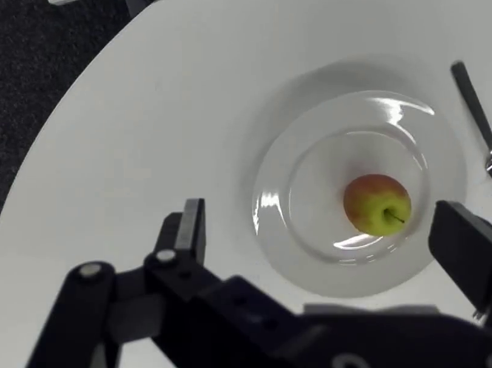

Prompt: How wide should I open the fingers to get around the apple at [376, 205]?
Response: 7 centimeters, roughly.

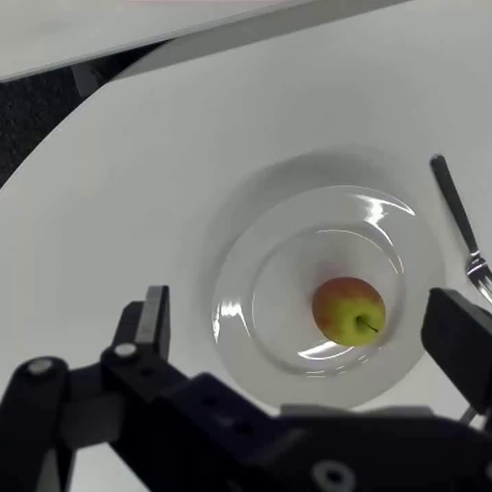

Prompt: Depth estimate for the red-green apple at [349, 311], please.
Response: About 43 centimeters from the camera.

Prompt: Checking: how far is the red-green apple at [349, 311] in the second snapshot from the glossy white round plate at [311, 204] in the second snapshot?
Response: The distance is about 11 centimeters.

